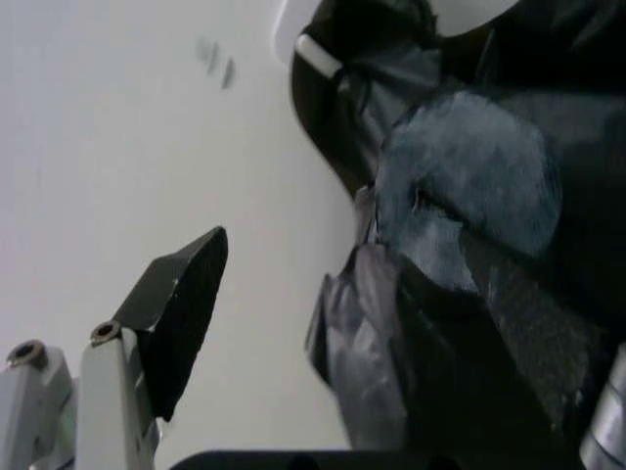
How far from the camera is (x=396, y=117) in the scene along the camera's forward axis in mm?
132

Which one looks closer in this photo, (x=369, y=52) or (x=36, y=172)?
(x=369, y=52)

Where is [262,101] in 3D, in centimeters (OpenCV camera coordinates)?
(-2.9, -6.2, 19.3)

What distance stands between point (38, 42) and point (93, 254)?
148 mm

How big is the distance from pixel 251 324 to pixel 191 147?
4.64 inches

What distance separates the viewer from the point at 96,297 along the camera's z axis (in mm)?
346

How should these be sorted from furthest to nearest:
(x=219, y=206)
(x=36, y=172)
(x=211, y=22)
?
1. (x=36, y=172)
2. (x=219, y=206)
3. (x=211, y=22)

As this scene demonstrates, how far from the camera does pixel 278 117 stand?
19.2 cm

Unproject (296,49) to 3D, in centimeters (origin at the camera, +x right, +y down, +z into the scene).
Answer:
(-0.6, -6.1, 13.8)

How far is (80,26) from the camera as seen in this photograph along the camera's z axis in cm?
22.4

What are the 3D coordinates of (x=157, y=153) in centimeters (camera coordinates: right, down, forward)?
(-11.5, -4.8, 24.0)

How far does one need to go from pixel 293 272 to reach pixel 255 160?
0.217 ft

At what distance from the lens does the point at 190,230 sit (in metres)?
0.26

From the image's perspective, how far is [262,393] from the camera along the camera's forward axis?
0.30 m

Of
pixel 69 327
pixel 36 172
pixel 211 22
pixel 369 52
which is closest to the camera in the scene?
pixel 369 52

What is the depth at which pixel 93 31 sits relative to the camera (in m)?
0.22

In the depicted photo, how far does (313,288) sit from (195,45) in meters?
0.14

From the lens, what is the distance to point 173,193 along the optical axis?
0.25 meters

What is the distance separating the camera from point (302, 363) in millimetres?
263

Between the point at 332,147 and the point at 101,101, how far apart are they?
0.20 meters

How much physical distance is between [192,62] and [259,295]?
5.26 inches

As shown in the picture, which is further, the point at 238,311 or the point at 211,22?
the point at 238,311

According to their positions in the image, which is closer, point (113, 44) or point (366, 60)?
point (366, 60)
